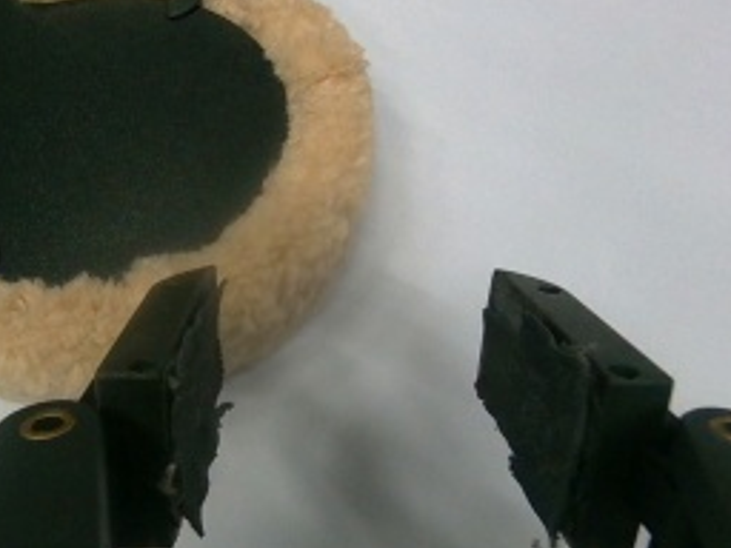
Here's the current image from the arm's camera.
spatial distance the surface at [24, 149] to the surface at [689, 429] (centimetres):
12.2
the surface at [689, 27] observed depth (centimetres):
21.5
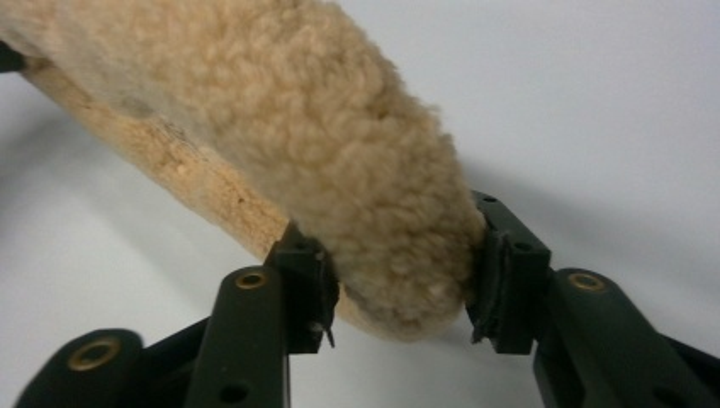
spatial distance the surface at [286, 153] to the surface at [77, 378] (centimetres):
5.0
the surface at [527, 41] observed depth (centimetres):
19.9
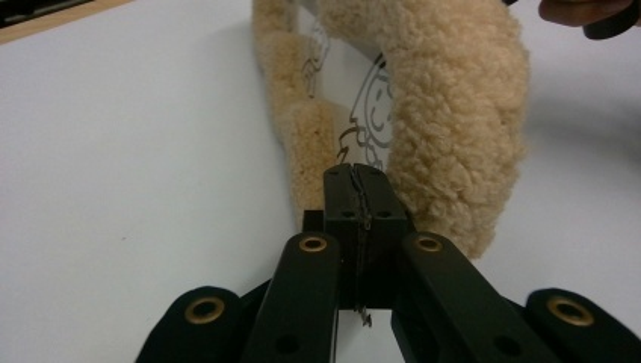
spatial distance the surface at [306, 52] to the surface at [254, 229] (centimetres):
12.3
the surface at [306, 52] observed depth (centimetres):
22.1
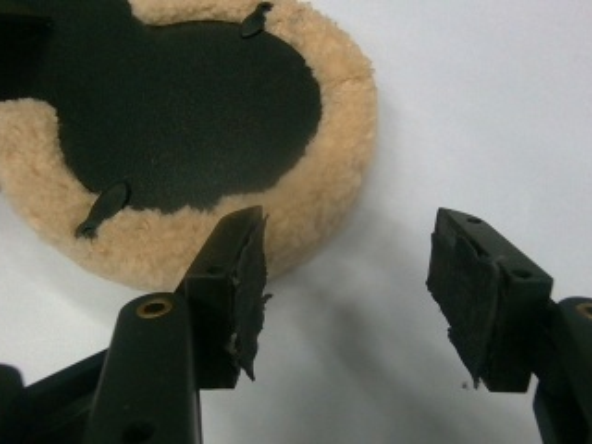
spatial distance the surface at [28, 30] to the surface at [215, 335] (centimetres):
15.5
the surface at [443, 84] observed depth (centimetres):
18.1
